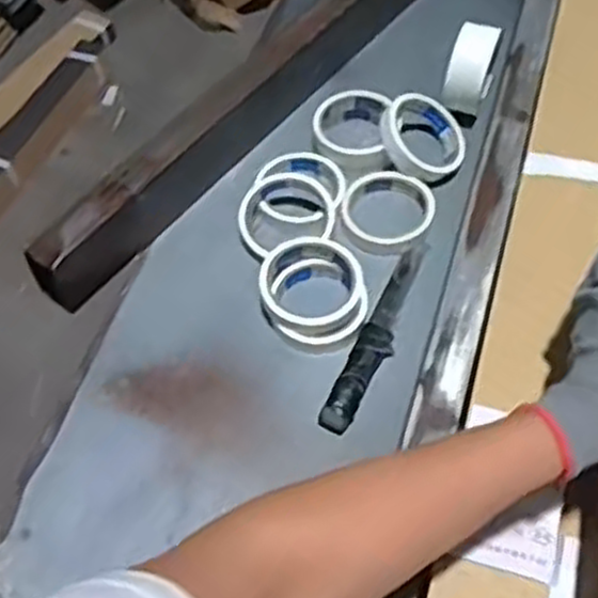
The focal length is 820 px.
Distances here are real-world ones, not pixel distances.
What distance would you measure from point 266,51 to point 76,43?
3.322ft

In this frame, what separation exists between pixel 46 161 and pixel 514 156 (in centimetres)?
108.2

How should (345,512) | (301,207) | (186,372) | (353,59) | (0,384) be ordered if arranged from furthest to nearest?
(0,384)
(353,59)
(301,207)
(186,372)
(345,512)

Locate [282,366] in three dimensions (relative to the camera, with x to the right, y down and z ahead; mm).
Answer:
(-14, 58, 706)

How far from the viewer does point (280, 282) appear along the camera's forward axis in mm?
731

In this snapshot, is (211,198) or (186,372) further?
(211,198)

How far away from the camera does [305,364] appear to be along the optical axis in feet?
2.310

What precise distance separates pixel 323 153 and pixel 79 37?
1.062 m

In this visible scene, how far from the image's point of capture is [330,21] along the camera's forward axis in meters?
0.818

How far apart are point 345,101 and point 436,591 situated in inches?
19.50

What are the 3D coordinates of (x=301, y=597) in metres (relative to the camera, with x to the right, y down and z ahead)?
(0.001, 0.135, 0.377)

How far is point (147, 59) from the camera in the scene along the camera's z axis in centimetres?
174.2

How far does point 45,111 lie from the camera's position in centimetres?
159.8

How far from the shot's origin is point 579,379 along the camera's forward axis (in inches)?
18.14

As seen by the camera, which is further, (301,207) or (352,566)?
(301,207)

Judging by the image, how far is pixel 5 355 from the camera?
152.6cm

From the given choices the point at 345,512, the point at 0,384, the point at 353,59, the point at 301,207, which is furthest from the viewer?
the point at 0,384

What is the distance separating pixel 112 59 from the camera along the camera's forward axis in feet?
5.593

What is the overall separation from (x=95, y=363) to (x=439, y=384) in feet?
0.955

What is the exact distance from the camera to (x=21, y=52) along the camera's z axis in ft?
5.498

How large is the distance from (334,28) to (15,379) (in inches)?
40.15

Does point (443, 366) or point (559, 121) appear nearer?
point (443, 366)

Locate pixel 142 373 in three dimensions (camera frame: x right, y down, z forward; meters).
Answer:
(-0.132, 0.062, 0.694)
